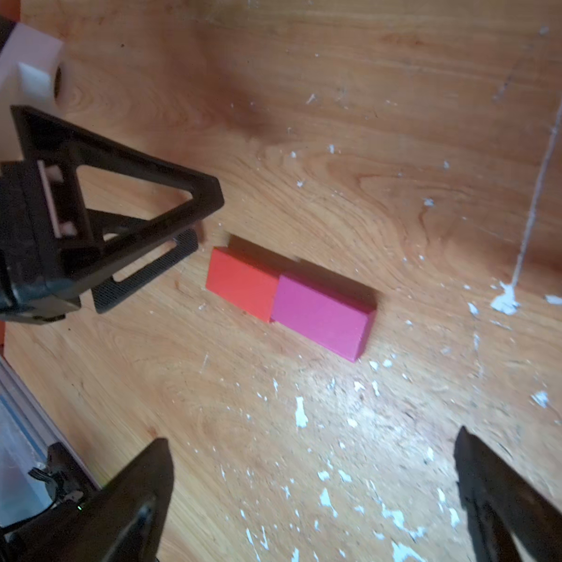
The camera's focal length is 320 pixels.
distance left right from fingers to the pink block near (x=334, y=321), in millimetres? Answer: right by 10
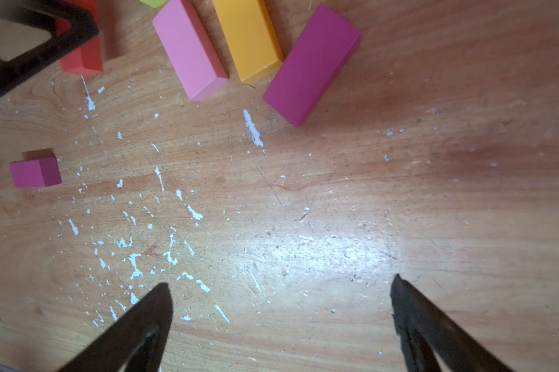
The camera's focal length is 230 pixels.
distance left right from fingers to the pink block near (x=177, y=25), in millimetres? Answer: left by 74
